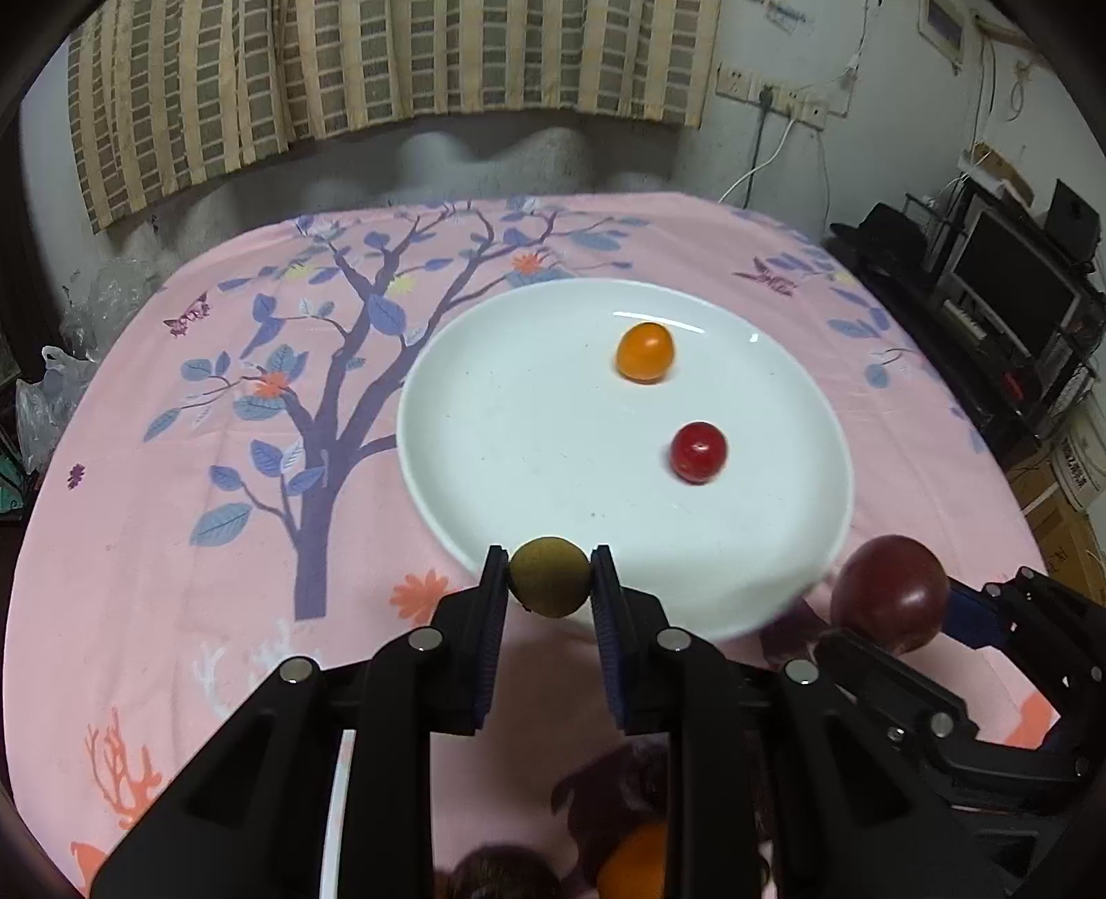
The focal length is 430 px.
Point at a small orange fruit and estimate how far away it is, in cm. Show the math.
Location: (647, 350)
Edges: (638, 381), (653, 322)
Apparent span = √((653 − 638)² + (381 − 322)²) = 61 px
Physical span ≈ 3.9 cm
Depth = focal length × physical span / apparent span = 430 × 3.9 / 61 = 27.5 cm
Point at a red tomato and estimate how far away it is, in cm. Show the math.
Location: (697, 453)
Edges: (678, 475), (717, 428)
Apparent span = √((717 − 678)² + (475 − 428)²) = 61 px
Physical span ≈ 3.2 cm
Depth = focal length × physical span / apparent span = 430 × 3.2 / 61 = 22.6 cm
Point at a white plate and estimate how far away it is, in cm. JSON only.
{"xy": [524, 435], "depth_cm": 24.0}
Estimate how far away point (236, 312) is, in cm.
30.6
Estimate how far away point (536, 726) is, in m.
0.150
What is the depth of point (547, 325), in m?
0.289
